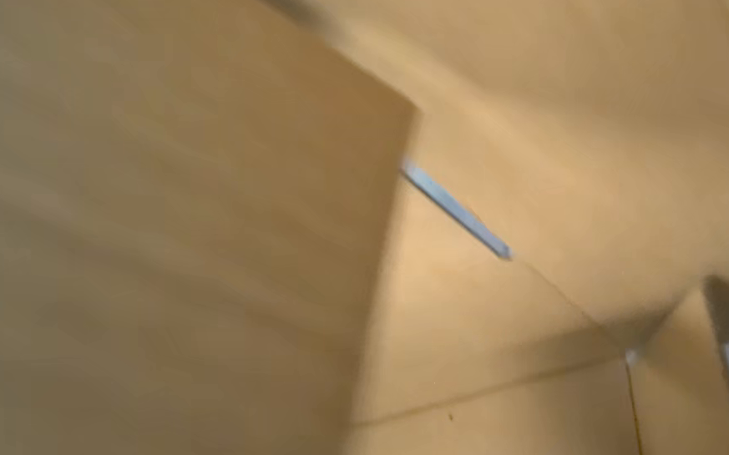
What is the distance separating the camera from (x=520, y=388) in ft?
0.533

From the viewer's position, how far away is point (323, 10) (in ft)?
0.209

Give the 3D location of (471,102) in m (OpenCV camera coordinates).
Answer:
(0.014, -0.015, 0.074)

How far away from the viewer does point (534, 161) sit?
0.090 meters

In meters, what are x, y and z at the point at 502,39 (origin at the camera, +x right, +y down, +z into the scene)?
(0.016, -0.020, 0.064)

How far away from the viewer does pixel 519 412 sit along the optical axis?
0.529 feet

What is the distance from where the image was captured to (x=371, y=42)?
66mm

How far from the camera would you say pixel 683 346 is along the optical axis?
4.61 inches

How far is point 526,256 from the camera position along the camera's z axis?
0.388ft

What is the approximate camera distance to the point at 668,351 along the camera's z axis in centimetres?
12.3

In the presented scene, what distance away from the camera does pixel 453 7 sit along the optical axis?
61mm

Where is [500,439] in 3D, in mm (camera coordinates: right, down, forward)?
(40, 59, 163)
